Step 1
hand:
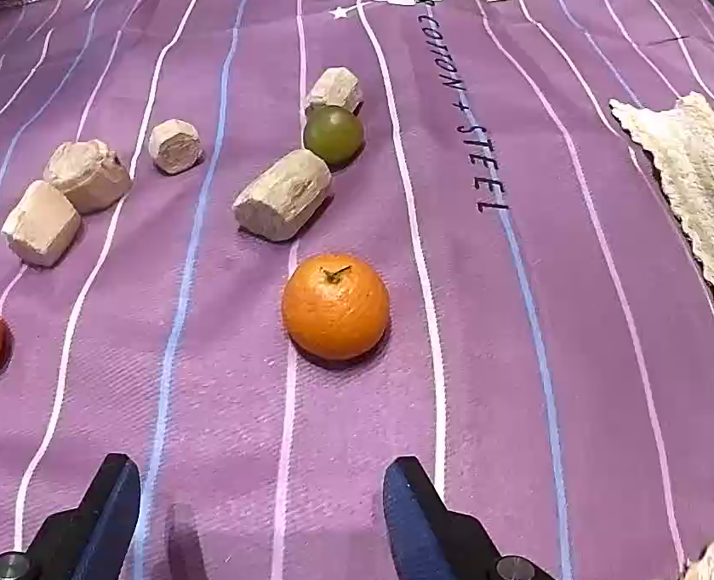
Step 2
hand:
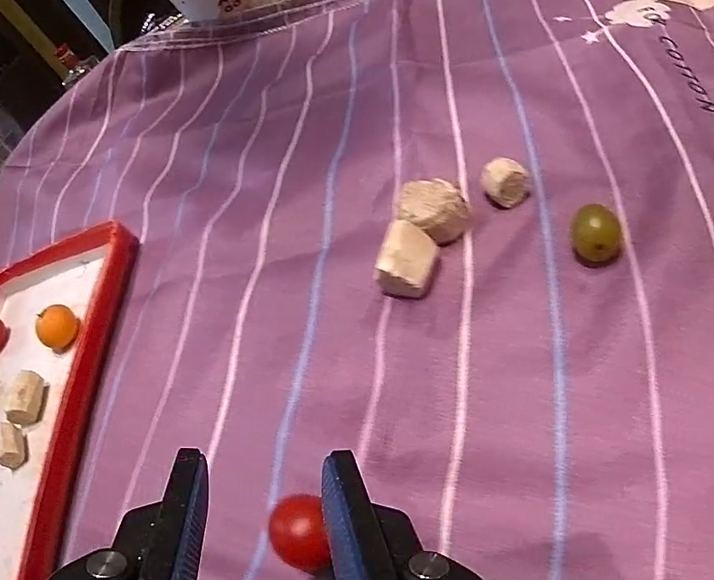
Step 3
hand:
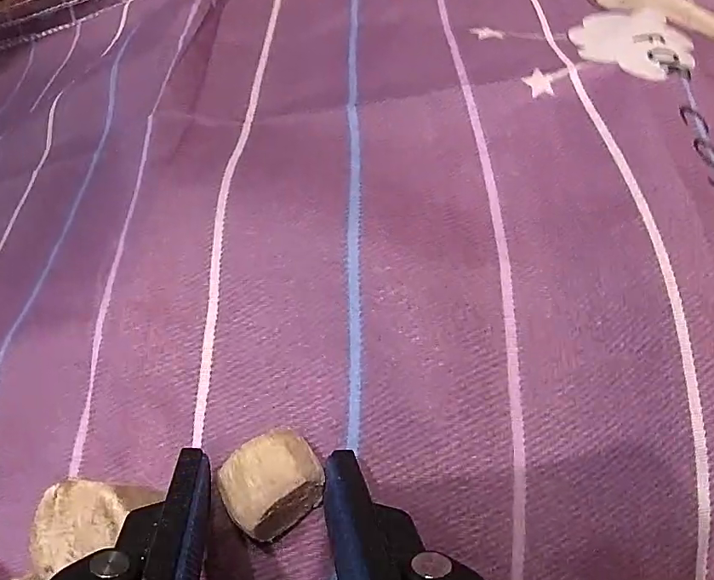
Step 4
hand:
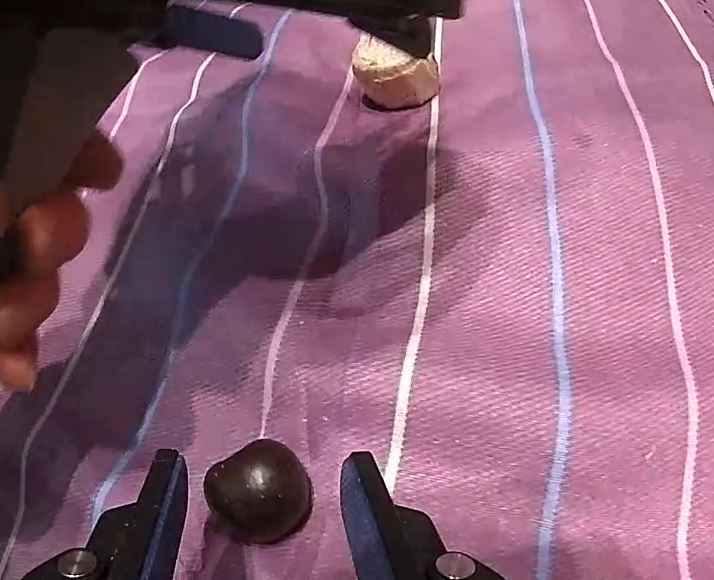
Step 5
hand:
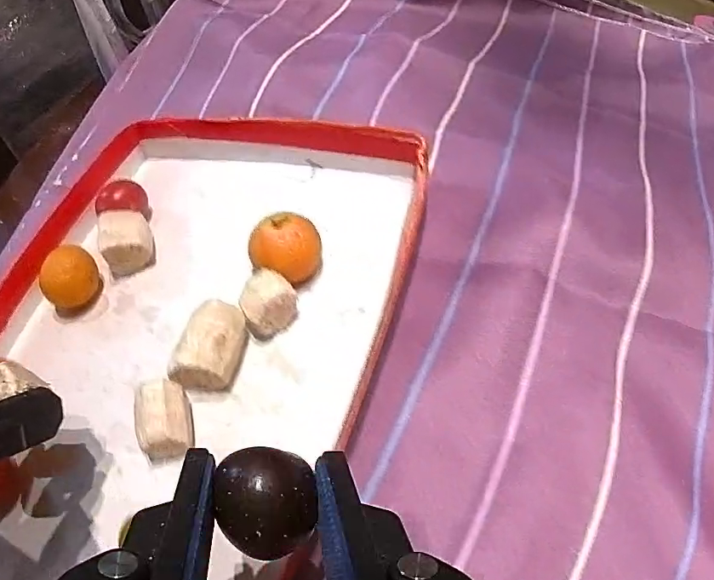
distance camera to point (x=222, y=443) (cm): 20.1
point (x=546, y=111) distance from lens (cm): 32.1
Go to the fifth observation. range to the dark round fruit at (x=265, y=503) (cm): 10.2
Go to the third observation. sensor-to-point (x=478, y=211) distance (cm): 15.6
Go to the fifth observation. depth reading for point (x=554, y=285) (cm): 23.4
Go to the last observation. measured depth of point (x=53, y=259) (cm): 23.9
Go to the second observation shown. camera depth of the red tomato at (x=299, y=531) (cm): 18.7
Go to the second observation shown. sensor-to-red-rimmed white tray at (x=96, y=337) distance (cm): 31.3
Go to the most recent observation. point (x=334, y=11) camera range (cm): 39.8
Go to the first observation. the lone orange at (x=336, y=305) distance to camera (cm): 15.8
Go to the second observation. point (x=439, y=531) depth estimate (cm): 18.8
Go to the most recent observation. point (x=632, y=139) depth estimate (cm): 30.2
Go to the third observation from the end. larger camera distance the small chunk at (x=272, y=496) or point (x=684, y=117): point (x=684, y=117)
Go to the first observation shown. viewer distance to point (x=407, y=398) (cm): 16.6
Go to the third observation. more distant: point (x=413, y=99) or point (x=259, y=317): point (x=413, y=99)
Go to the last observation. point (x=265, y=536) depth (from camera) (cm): 10.2
